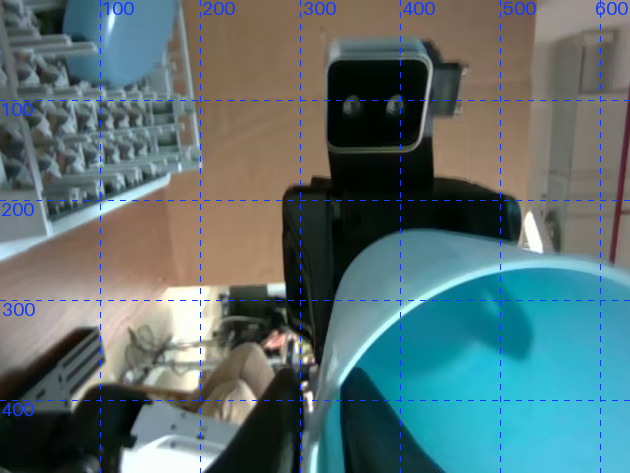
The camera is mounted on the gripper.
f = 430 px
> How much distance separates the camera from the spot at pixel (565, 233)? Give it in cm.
313.8 cm
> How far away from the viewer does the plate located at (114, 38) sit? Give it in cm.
54.2 cm
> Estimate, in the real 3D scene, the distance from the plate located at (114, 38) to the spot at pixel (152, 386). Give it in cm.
248.9 cm
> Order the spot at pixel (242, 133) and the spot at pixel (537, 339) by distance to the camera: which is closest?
the spot at pixel (537, 339)
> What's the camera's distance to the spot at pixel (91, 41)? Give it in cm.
52.2 cm
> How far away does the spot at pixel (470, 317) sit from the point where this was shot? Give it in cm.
14.1 cm
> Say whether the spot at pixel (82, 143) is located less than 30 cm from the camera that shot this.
no
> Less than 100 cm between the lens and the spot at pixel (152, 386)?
no
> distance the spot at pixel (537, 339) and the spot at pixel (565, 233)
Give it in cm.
351.6 cm
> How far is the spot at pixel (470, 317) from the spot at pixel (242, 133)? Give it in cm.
81.3 cm
